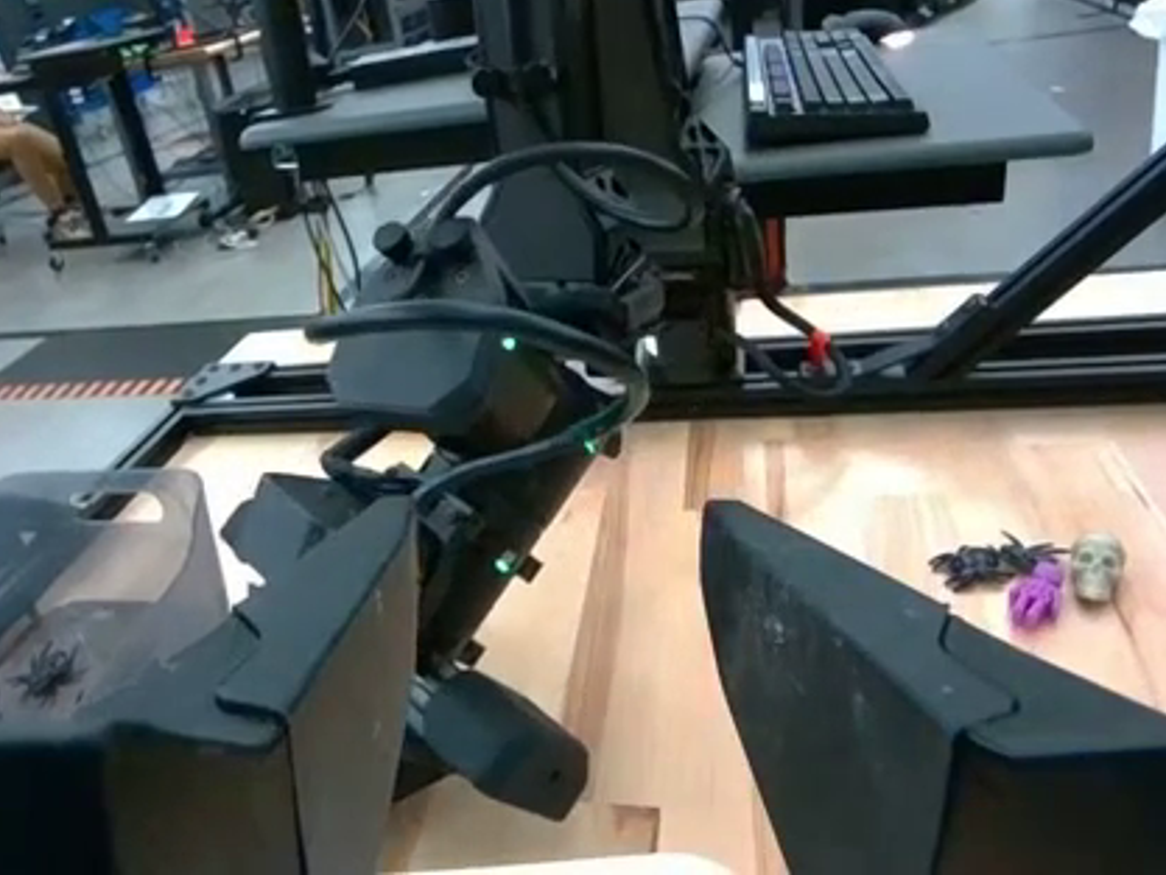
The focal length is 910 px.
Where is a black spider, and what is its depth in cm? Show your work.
Position in the image: (980, 566)
Edge pixels: (945, 576), (1046, 544)
Apparent size = sqrt((1046 - 945)**2 + (576 - 544)**2) = 106 px
Physical size ~ 4.9 cm
Distance from the camera = focal length * physical size / apparent size = 910 * 4.9 / 106 = 42.1 cm
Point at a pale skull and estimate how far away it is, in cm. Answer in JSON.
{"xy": [1097, 554], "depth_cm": 37.9}
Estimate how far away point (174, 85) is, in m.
4.86
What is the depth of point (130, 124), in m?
4.28
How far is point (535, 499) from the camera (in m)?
0.35
